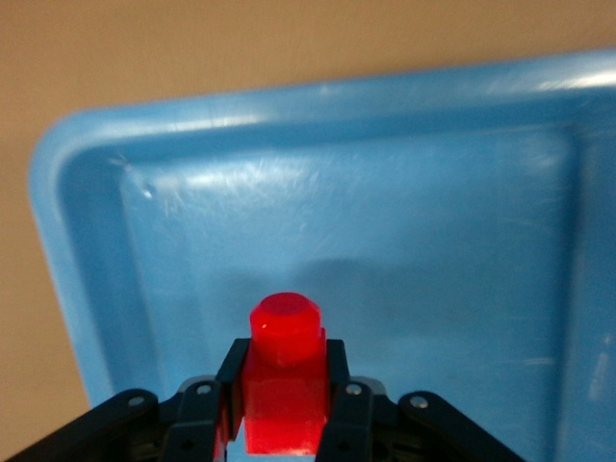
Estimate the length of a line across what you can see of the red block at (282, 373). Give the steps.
Actual span ≈ 3.0 cm
Edges: (242, 373), (327, 373)
Span in pixels = 327 - 242 = 85 px
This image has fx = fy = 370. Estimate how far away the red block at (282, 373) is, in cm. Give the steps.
Depth = focal length * actual span / span in pixels = 370 * 3.0 / 85 = 13.1 cm
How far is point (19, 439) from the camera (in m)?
0.234
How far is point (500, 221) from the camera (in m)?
0.170
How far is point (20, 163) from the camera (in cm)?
18.5
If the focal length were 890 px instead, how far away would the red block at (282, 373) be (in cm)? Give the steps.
Depth = focal length * actual span / span in pixels = 890 * 3.0 / 85 = 31.4 cm
